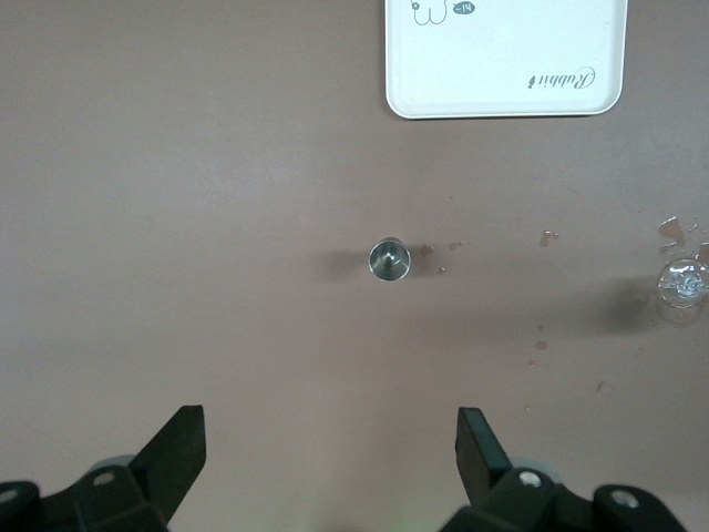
Query: So how far is the cup seen at [389, 258] from pixel [541, 418]?
Result: They're about 33.1cm apart.
Query: Compute the depth of the cup seen at [389, 258] in camera coordinates.
Result: About 60.4cm.
Query: Give me the depth of pixel [140, 359].
Result: Approximately 64.5cm.
Query: How far back from the lens is pixel [133, 248]?
Result: It's 62.1cm away.
Query: Tell me how far into the scene pixel [556, 334] sits, measured from the camera.
Result: 61.7cm, roughly.
